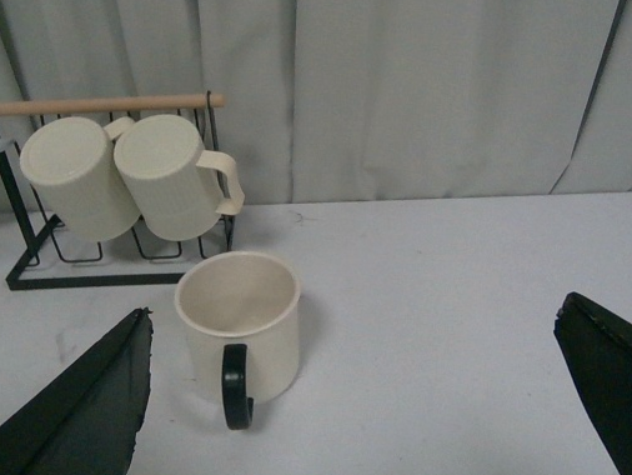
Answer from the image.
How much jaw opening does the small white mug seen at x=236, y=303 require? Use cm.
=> 8.2
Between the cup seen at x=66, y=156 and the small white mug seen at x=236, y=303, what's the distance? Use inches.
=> 7.5
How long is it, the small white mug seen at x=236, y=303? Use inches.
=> 5.4
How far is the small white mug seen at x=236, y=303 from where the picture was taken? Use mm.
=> 436
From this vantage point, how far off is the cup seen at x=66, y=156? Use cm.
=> 41.3
